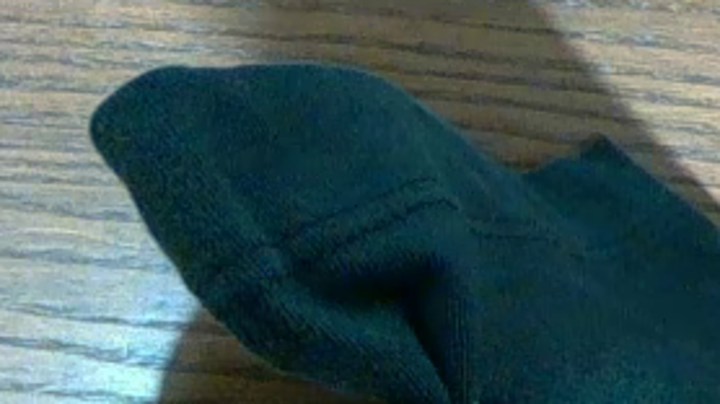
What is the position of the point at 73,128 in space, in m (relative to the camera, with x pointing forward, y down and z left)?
(0.182, -0.016, 0.059)

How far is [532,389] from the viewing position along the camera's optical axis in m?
0.175

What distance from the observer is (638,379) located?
0.178 m

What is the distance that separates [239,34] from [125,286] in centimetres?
5.9

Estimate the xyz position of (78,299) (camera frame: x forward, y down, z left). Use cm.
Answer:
(18.8, 2.0, 5.9)

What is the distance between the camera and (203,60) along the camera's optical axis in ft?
0.585

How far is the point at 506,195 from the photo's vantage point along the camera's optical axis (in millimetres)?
177

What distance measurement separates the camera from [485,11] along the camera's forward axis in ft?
0.576

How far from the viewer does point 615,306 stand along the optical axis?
180 mm

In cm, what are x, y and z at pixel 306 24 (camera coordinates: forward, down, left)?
(17.7, -3.7, 1.1)

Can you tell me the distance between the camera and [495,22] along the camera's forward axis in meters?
0.176

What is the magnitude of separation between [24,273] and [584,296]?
11.9cm

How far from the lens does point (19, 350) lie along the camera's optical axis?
190mm

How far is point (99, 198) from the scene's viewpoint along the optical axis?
0.184 meters
